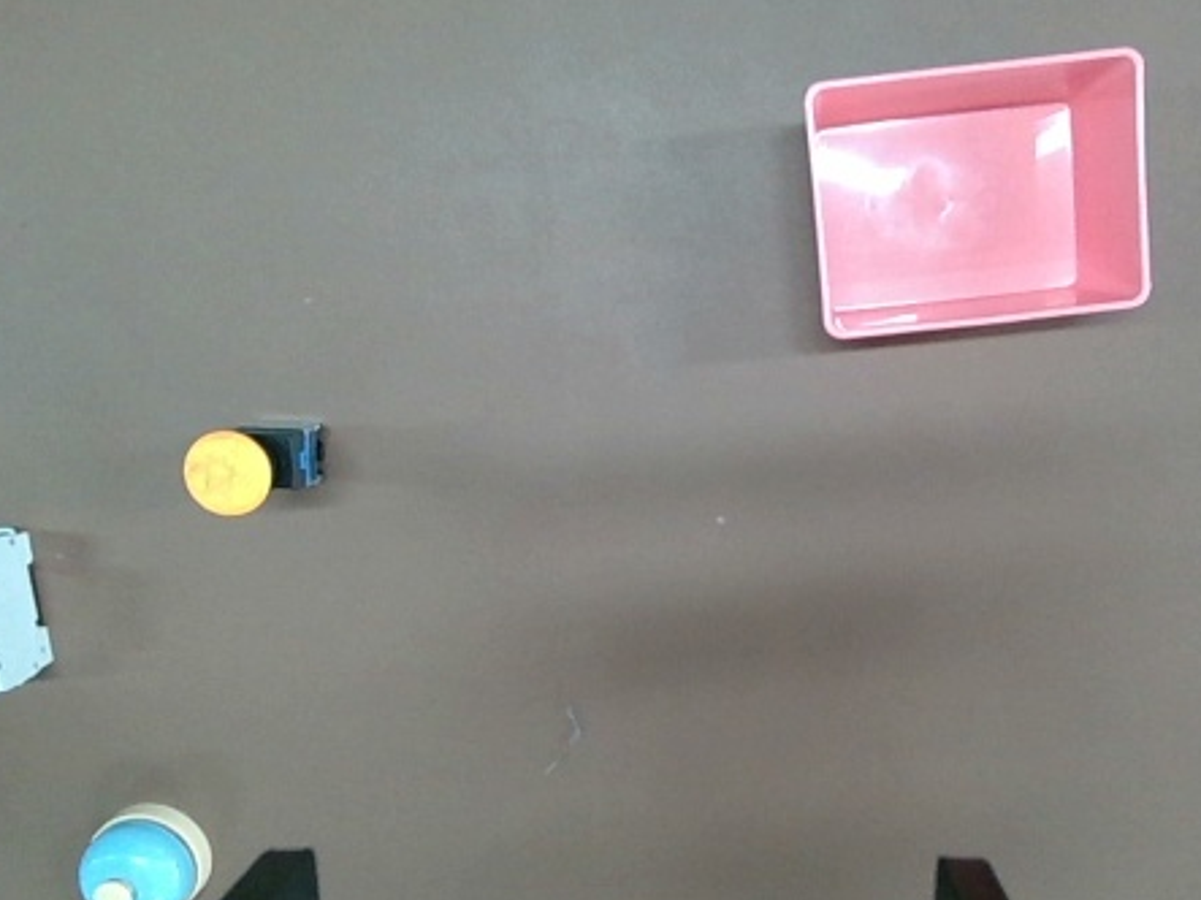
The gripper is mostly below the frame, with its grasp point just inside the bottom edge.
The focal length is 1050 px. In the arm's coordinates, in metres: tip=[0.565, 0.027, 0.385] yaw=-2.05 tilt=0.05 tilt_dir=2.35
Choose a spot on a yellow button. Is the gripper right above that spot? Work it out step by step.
Yellow button: pixel (226, 470)
Where the gripper would land: (690, 494)
Offset right in the picture ≈ -0.206 m
Offset up in the picture ≈ 0.026 m
Picture right, in the arm's axes = (cos(yaw), sin(yaw)) = (cos(-2.05), sin(-2.05)) = (-0.461, -0.887)
Picture up, in the arm's axes = (-sin(yaw), cos(yaw)) = (0.887, -0.461)
Move = offset right * picture right + offset up * picture up = -0.206 * (-0.461, -0.887) + 0.026 * (0.887, -0.461) = (0.118, 0.171) m
Goal = tip + move = (0.565, 0.027) + (0.118, 0.171) = (0.683, 0.198) m
Length of the move = sqrt(0.118^2 + 0.171^2) = 0.208 m
Lined up (within 0.02 m)? 0.208 >= 0.02, so no
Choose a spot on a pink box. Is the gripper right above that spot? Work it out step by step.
Pink box: pixel (980, 188)
Where the gripper would land: (690, 494)
Offset right in the picture ≈ 0.147 m
Offset up in the picture ≈ 0.153 m
Picture right, in the arm's axes = (cos(yaw), sin(yaw)) = (cos(-2.05), sin(-2.05)) = (-0.461, -0.887)
Picture up, in the arm's axes = (-sin(yaw), cos(yaw)) = (0.887, -0.461)
Move = offset right * picture right + offset up * picture up = 0.147 * (-0.461, -0.887) + 0.153 * (0.887, -0.461) = (0.068, -0.201) m
Goal = tip + move = (0.565, 0.027) + (0.068, -0.201) = (0.633, -0.174) m
Length of the move = sqrt(0.068^2 + (-0.201)^2) = 0.212 m
Lined up (within 0.02 m)? 0.212 >= 0.02, so no
